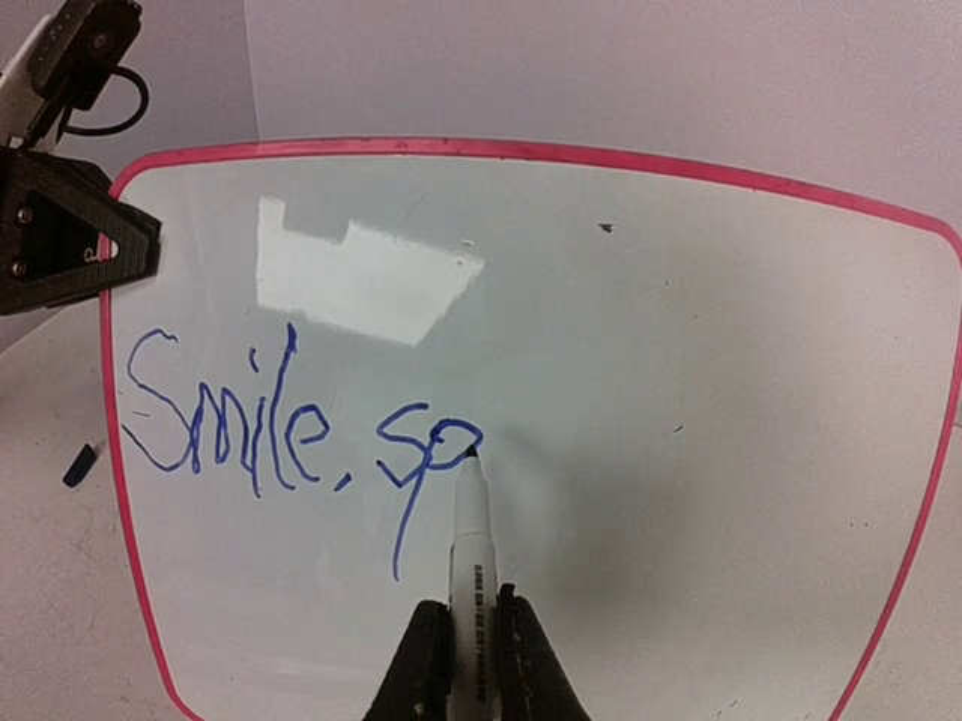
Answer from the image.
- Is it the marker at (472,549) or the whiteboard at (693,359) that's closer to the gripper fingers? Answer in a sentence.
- The marker is the nearer one.
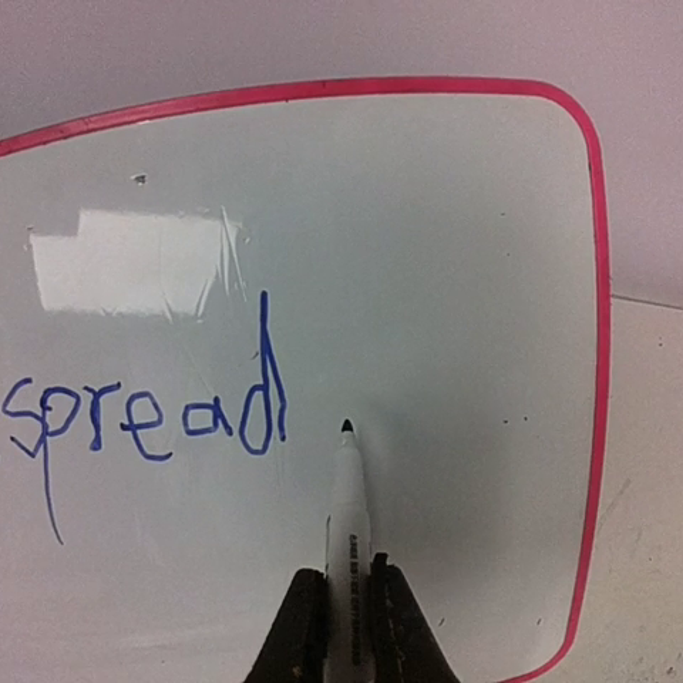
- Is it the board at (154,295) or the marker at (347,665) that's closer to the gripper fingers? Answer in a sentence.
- The marker is the nearer one.
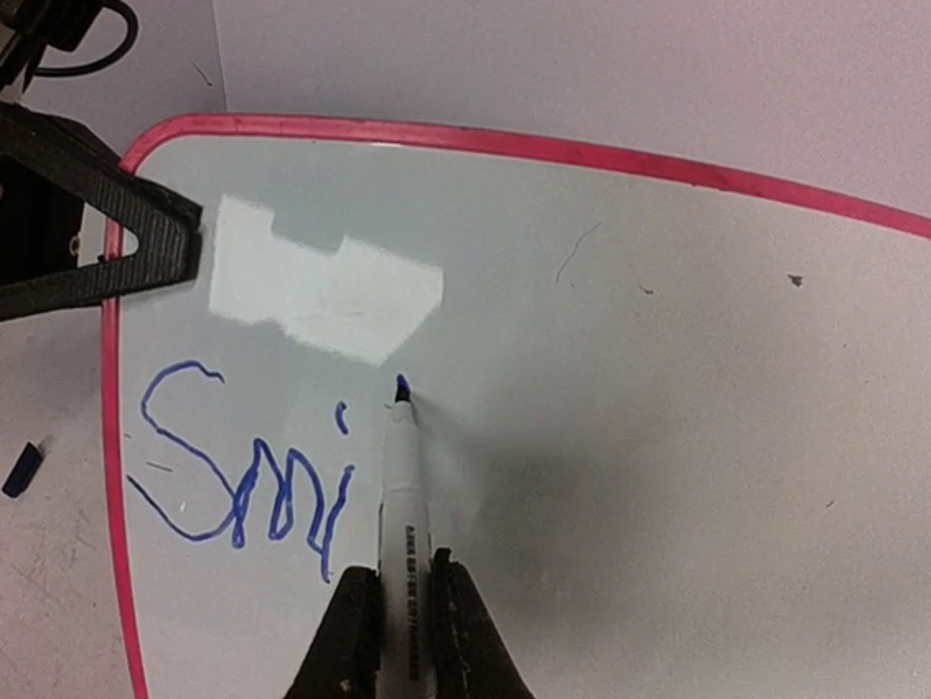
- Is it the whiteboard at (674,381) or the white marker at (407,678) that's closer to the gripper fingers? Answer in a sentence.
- The white marker is the nearer one.
